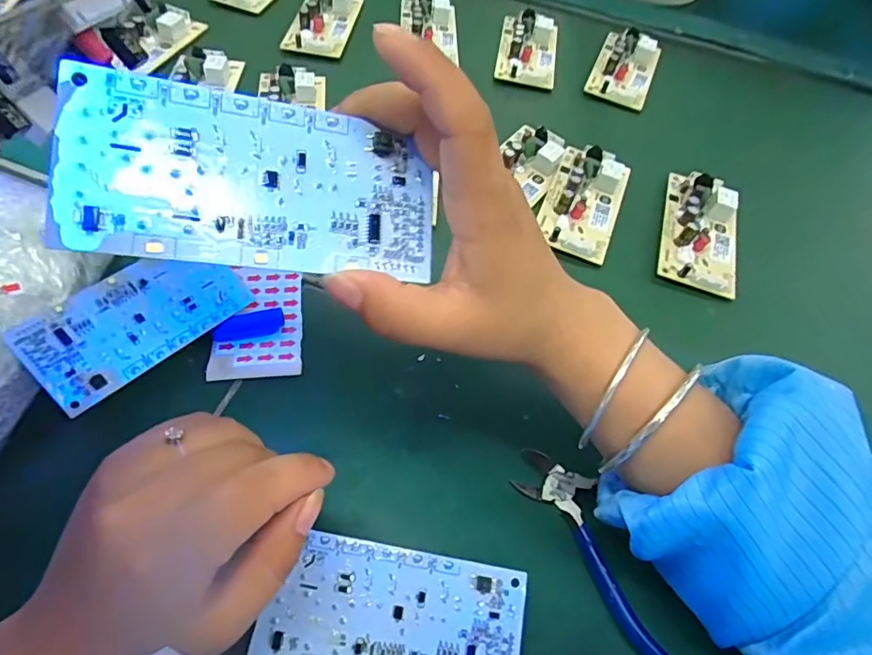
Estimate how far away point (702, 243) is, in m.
0.390
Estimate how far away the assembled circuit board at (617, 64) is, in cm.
51.4
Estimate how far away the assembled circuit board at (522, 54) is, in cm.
51.9
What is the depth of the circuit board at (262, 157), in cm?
17.6
